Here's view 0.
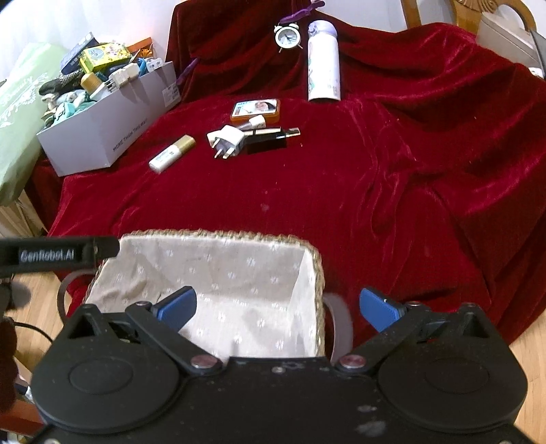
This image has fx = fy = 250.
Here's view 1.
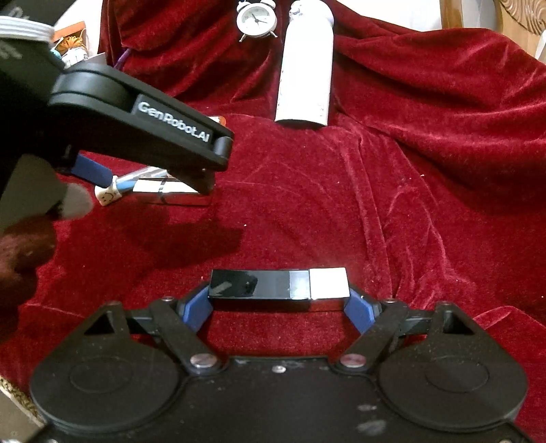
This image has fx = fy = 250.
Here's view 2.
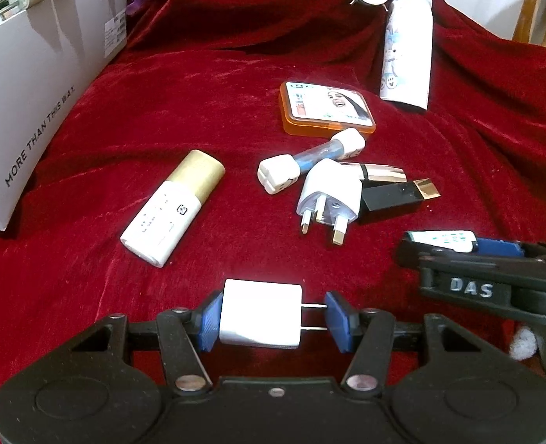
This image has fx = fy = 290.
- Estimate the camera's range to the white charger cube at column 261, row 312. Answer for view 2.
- 132 mm
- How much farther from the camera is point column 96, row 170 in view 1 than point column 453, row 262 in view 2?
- 35 mm
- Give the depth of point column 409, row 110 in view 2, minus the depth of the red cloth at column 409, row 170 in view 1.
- 92 mm
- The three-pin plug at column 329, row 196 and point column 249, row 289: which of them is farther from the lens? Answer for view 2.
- The three-pin plug at column 329, row 196
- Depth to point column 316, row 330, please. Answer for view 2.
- 155 mm
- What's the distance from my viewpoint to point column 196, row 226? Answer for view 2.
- 180 mm
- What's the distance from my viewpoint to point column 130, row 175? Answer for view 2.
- 186 mm
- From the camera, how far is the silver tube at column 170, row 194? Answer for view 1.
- 190 mm
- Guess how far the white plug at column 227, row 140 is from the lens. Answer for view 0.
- 339 mm
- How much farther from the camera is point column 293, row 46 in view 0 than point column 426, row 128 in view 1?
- 199 mm
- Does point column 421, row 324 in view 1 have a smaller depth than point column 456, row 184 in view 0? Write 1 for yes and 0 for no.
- 1
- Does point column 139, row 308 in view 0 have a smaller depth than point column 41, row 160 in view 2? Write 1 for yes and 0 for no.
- 1
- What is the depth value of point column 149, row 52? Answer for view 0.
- 449 mm
